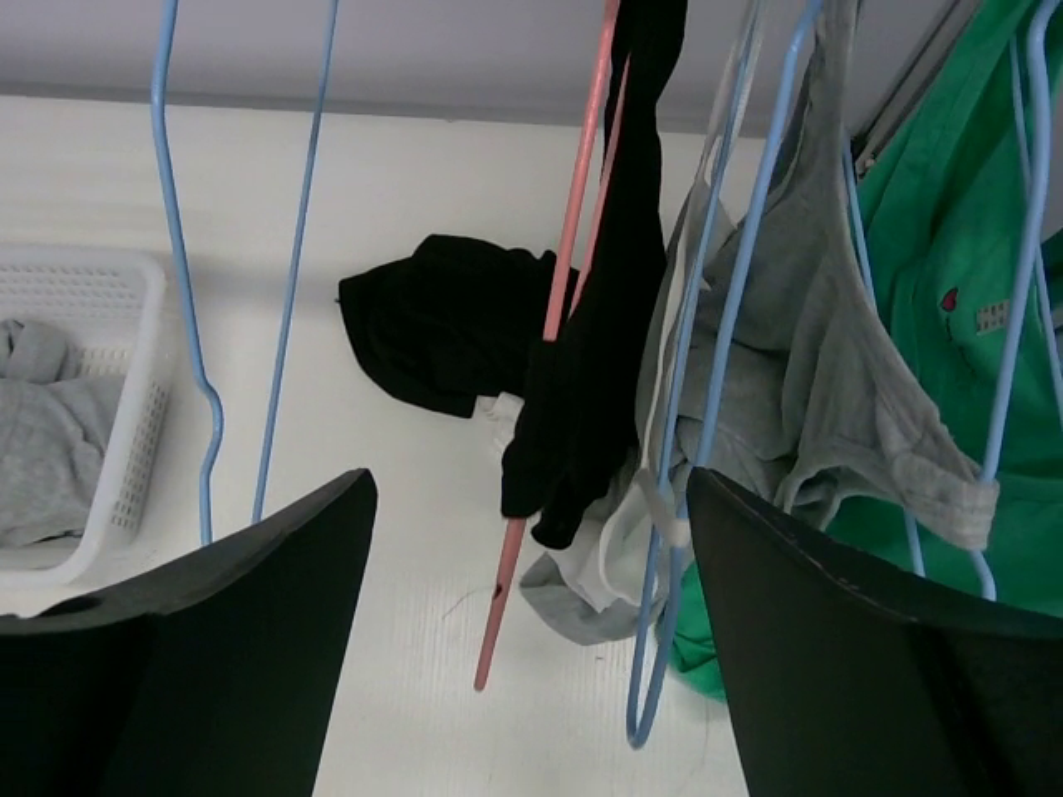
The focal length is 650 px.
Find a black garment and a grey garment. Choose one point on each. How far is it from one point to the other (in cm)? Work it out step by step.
Black garment: pixel (444, 322), depth ~ 57.5 cm
Grey garment: pixel (57, 415), depth ~ 52.2 cm
Offset across the image ~ 31.9 cm
Depth offset = 57.5 - 52.2 = 5.3 cm
Straight-line distance = sqrt(offset across the image**2 + depth offset**2) = sqrt(31.9**2 + 5.3**2) = 32.3 cm
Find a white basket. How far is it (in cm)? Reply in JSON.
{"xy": [97, 294], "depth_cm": 55.6}
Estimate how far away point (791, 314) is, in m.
0.395
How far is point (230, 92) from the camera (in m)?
0.712
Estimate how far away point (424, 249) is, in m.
0.618
